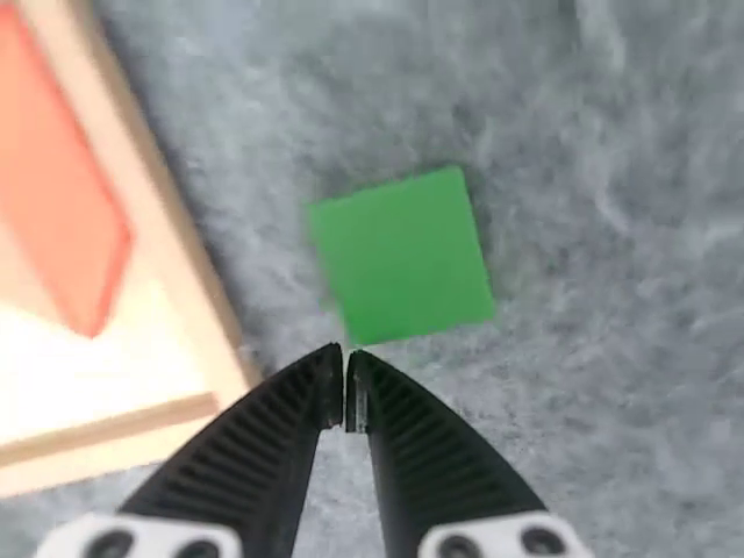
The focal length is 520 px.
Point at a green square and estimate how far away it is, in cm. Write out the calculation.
Location: (402, 256)
Opposite edges: (326, 279), (477, 241)
Size in the image = √((477 - 326)² + (279 - 241)²) = 156 px
True size ≈ 3.5 cm
Depth = focal length × true size / size in the image = 520 × 3.5 / 156 = 11.7 cm
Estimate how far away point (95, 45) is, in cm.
10.9
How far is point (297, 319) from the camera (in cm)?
13.6
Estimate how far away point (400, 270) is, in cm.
11.9
